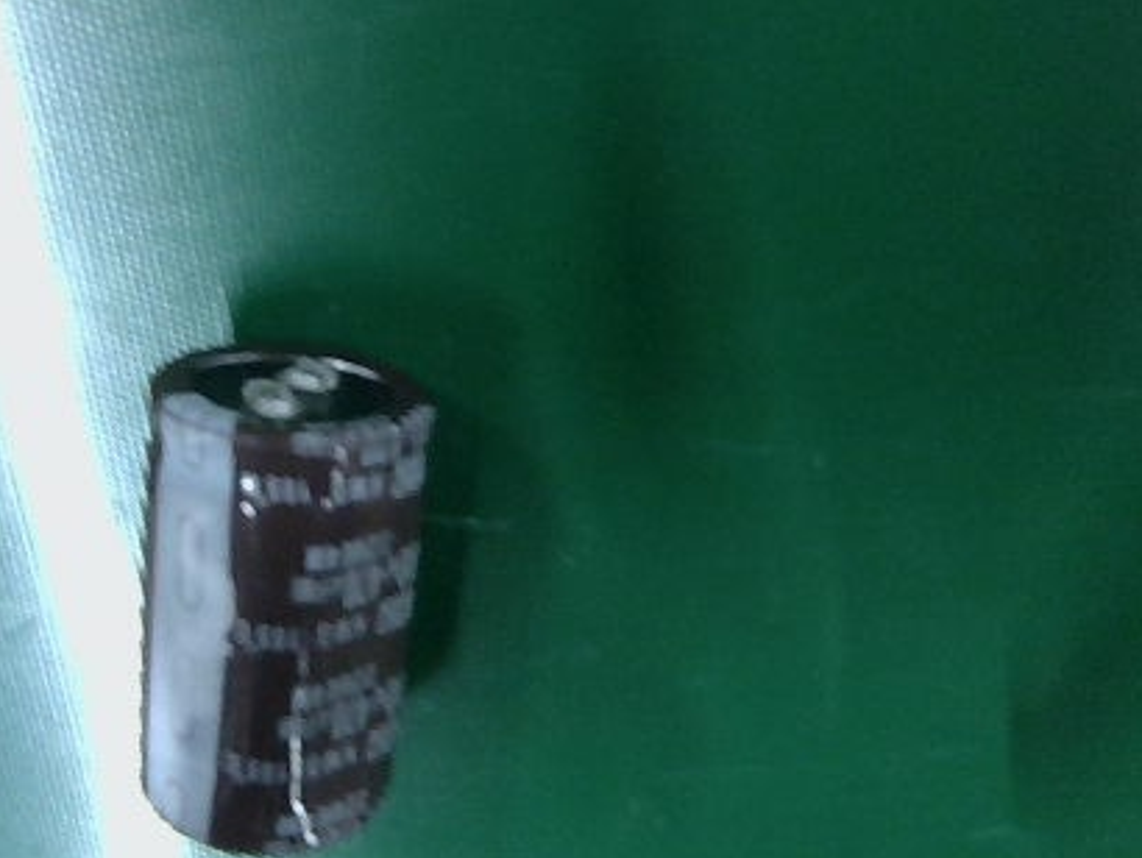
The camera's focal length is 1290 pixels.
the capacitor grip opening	0.03m
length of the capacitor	0.06m
